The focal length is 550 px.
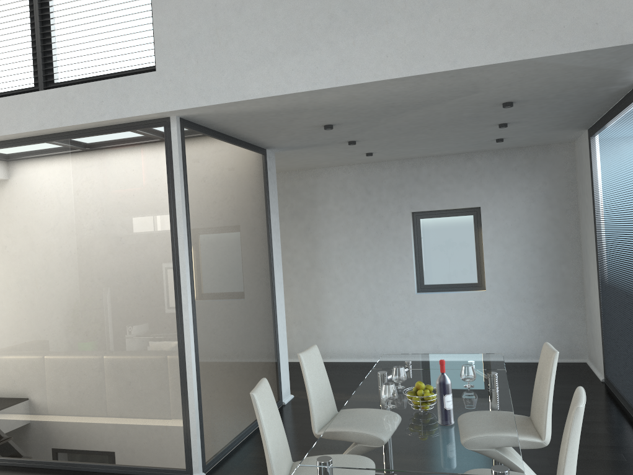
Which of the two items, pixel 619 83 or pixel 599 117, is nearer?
pixel 619 83

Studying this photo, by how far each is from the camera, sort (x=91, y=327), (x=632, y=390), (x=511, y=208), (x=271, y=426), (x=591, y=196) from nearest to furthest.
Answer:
(x=271, y=426), (x=91, y=327), (x=632, y=390), (x=591, y=196), (x=511, y=208)

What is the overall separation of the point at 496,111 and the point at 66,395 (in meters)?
4.25

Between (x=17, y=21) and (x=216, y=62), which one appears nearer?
(x=216, y=62)

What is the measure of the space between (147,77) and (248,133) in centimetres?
113

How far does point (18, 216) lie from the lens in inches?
178

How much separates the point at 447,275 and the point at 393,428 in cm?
484

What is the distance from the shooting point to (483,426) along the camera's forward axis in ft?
8.98

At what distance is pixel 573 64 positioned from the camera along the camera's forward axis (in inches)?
135

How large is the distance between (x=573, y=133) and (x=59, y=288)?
5.41 meters

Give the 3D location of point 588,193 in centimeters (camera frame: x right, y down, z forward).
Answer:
(301, -48, 609)

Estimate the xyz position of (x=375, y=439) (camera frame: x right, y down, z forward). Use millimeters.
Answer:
(285, 976, 2658)

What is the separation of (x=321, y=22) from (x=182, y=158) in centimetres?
143

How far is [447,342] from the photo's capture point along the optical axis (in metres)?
7.21

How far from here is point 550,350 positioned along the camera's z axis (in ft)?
11.1

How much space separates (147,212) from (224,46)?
1354mm

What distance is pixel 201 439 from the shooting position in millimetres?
4136

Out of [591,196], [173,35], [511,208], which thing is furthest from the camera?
[511,208]

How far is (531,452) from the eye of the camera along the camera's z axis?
417 cm

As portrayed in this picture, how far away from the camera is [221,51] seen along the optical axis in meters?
3.80

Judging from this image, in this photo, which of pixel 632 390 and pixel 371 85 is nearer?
pixel 371 85

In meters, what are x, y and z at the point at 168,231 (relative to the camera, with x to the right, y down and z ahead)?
(-1.11, -0.04, 4.12)

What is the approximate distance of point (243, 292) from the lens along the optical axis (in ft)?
16.5
